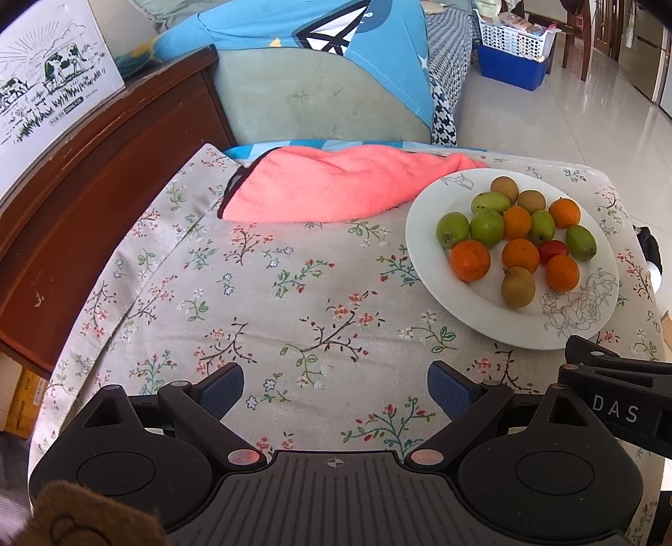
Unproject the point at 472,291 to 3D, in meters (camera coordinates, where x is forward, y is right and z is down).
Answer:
(0.222, 0.101, 0.000)

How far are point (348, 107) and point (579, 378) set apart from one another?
402 millimetres

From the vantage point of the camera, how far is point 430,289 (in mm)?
222

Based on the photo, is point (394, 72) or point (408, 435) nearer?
point (408, 435)

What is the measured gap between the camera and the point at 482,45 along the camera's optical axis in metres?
1.127

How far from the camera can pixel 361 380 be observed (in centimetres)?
20.7

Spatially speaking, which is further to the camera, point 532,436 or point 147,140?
point 147,140

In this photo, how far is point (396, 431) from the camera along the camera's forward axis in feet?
0.598

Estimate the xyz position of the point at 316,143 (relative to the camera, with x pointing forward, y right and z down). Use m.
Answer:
(0.418, -0.030, -0.212)

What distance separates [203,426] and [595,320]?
258 millimetres

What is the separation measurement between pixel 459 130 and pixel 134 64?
1.004m

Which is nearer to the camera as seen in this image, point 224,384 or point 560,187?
point 224,384

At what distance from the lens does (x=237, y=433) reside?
19.9 cm

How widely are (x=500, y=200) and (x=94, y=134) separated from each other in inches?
16.13

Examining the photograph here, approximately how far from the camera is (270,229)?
1.025 feet

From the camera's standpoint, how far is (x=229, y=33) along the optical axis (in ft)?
1.011

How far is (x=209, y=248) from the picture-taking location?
0.314 metres

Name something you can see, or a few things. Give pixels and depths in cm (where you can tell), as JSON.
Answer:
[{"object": "flowered cloth", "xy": [269, 294], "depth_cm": 26.2}, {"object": "pink towel", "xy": [336, 189], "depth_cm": 29.6}, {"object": "dark wooden cabinet", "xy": [97, 177], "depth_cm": 25.6}, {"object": "printed box", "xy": [46, 84]}]
